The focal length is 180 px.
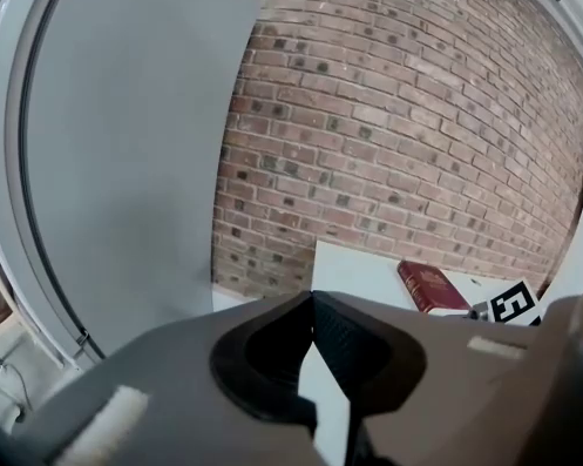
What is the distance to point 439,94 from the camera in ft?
1.183

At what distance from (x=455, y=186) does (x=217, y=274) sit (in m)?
1.086

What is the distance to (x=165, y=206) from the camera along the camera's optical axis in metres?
0.381

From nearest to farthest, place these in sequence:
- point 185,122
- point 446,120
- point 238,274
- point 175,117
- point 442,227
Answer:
point 175,117 < point 185,122 < point 446,120 < point 442,227 < point 238,274

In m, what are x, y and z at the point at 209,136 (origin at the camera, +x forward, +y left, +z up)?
(0.439, 0.240, 0.264)

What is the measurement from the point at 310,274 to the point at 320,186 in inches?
14.48

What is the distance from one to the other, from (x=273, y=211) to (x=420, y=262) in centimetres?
63.3

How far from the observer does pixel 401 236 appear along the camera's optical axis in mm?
596

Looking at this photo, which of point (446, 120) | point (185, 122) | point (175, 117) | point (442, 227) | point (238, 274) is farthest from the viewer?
point (238, 274)

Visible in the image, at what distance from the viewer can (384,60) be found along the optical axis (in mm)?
358

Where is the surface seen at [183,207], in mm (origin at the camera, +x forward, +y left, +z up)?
(450, 296, 63)

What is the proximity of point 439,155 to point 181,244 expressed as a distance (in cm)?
88.5

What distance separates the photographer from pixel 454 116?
0.378 meters

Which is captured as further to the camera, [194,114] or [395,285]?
[395,285]

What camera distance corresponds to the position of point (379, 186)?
21.17 inches

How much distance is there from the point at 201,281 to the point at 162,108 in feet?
1.970

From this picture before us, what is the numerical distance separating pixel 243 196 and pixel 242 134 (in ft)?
0.735

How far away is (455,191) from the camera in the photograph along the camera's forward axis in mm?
485

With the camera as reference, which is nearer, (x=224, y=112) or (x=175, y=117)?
(x=175, y=117)

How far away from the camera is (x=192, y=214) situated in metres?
0.504

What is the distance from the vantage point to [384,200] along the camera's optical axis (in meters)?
0.555

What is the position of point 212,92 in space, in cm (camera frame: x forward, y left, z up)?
(36.1, 21.8, 35.7)

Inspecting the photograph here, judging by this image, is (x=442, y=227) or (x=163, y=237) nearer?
(x=163, y=237)
